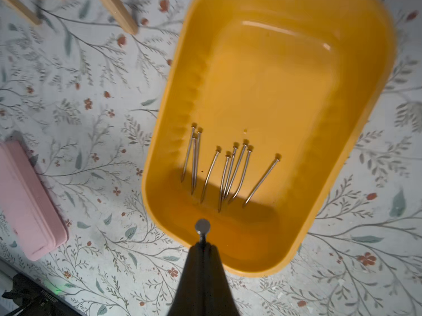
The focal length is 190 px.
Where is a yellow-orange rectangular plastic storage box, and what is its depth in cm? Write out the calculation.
Location: (364, 70)
Edges: (171, 68), (348, 156)
Size in pixels = sqrt((348 - 171)**2 + (156 - 68)**2) = 198 px
Real size ~ 16.3 cm
Depth = focal length * real size / size in pixels = 190 * 16.3 / 198 = 15.6 cm
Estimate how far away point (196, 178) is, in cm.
25.3
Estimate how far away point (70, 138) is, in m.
0.31
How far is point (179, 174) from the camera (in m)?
0.26
